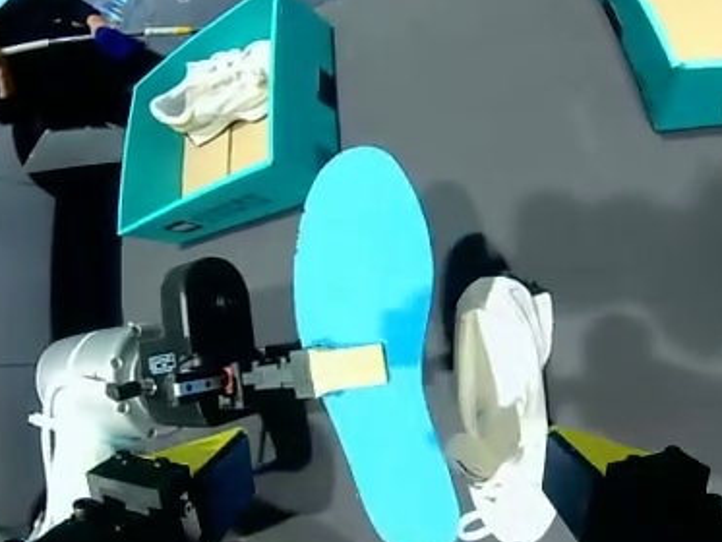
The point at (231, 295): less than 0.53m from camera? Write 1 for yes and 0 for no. 1
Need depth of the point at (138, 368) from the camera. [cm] About 27.4cm from the camera.
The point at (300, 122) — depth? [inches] 18.7in.
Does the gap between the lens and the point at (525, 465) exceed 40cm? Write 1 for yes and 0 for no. 0
